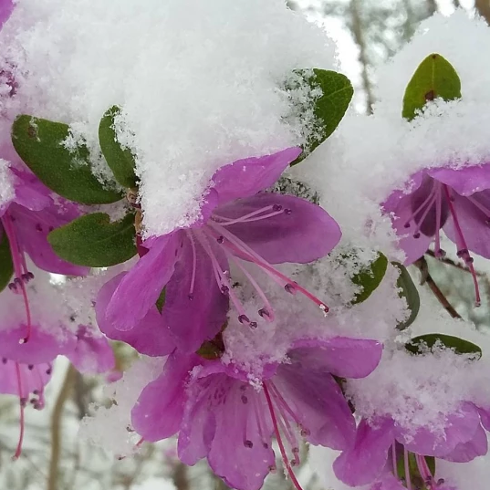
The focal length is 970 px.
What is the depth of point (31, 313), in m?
0.181
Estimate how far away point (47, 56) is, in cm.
15.4
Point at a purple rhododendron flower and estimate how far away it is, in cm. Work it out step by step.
Position in the image: (255, 408)
Opposite edges: (138, 432), (377, 364)
Apparent size = √((377 - 138)² + (432 - 364)²) = 248 px
Physical size ≈ 4.1 cm
Depth = focal length · physical size / apparent size = 970 · 4.1 / 248 = 16.0 cm
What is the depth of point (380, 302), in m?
0.160
